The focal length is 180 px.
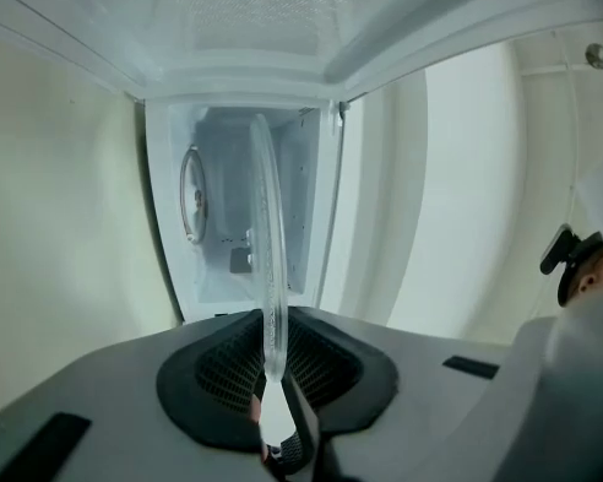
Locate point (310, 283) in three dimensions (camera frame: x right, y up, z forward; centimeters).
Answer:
(1.5, -6.8, 29.4)

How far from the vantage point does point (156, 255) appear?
0.218m

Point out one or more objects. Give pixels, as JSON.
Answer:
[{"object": "plate", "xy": [269, 237]}]

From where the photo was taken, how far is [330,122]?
19.4cm

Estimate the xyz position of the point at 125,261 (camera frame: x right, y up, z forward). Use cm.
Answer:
(-18.8, -2.9, 14.8)

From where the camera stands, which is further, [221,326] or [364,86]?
[364,86]

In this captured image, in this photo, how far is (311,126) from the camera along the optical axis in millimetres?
213

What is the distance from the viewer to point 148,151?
144 millimetres

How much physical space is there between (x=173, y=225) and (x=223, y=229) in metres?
0.225

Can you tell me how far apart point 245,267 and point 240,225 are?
5.27 inches

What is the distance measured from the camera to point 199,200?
30.4 centimetres

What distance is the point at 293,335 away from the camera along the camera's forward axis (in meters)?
0.099

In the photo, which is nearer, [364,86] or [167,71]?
[167,71]

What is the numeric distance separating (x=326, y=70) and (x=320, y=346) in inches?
7.78

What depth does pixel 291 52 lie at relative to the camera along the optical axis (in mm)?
99

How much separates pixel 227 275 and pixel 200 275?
2.03 inches

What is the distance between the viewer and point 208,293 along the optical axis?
0.910 feet

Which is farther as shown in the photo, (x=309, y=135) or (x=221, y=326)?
(x=309, y=135)
